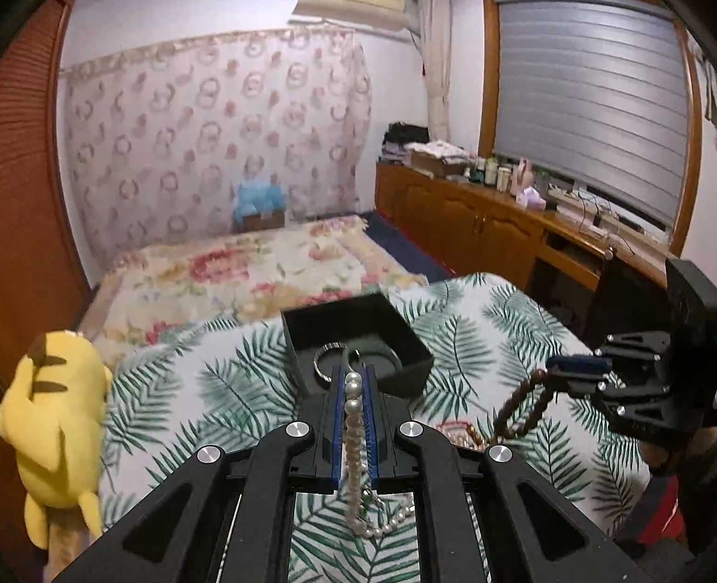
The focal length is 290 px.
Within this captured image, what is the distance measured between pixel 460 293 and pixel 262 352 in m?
0.329

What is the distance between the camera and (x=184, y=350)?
32.2 centimetres

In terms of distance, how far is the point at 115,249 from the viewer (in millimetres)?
1528

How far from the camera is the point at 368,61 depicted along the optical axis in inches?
67.66

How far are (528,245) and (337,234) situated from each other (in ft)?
3.142

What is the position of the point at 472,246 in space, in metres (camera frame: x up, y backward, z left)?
(0.268, -1.581, -0.664)

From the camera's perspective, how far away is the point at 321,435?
0.254ft

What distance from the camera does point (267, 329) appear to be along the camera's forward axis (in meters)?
0.367

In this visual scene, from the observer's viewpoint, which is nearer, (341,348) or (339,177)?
(341,348)

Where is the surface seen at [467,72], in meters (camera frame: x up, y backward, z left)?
(1.647, -1.578, -0.822)

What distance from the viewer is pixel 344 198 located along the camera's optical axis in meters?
2.223

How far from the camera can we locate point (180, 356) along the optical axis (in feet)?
1.025

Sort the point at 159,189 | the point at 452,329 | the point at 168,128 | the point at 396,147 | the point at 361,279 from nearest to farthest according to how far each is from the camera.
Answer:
the point at 452,329 → the point at 361,279 → the point at 168,128 → the point at 159,189 → the point at 396,147

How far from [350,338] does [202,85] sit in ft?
6.582

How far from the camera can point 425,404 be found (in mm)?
288

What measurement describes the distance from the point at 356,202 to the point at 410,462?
7.680ft

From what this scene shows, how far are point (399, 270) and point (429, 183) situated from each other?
967 millimetres

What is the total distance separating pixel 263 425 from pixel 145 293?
94.1cm

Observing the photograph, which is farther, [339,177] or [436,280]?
[339,177]

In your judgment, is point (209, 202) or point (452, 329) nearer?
point (452, 329)

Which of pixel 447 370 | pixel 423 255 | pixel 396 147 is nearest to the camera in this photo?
pixel 447 370

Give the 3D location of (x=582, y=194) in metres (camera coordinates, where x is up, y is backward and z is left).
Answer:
(0.584, -1.244, -1.319)

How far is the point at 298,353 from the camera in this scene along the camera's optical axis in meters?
0.337
